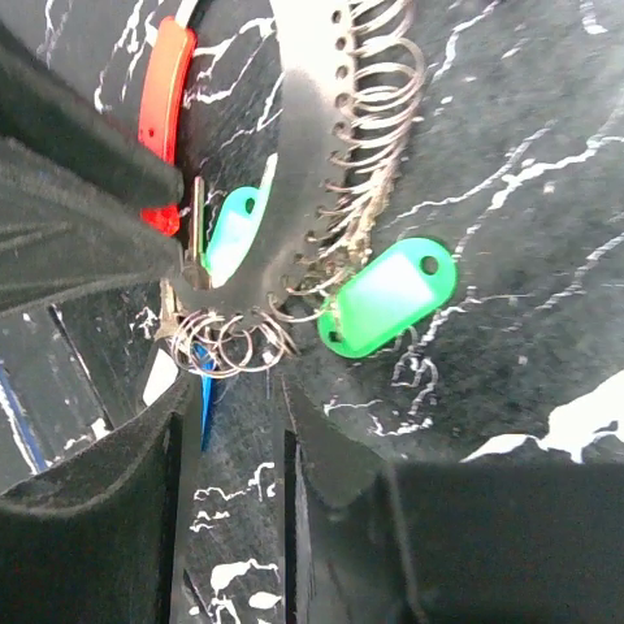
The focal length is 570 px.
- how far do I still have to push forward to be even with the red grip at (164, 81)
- 11.7 cm
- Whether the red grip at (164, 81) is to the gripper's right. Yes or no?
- no
